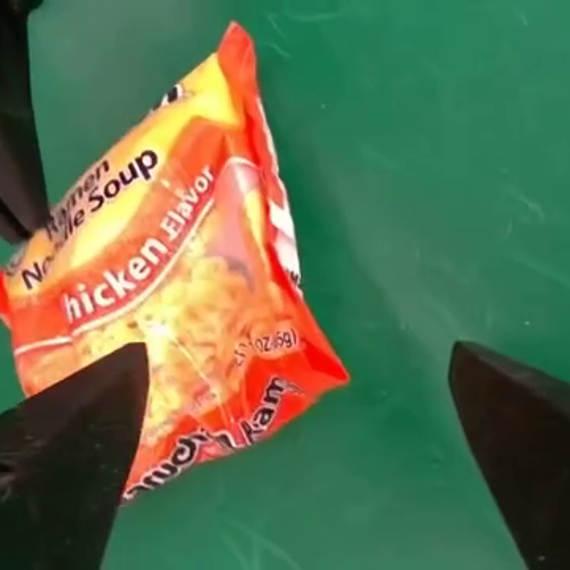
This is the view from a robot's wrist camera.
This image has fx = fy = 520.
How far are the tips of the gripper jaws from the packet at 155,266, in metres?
The separation between the fingertips and the packet at 155,266 measures 0.063 m.

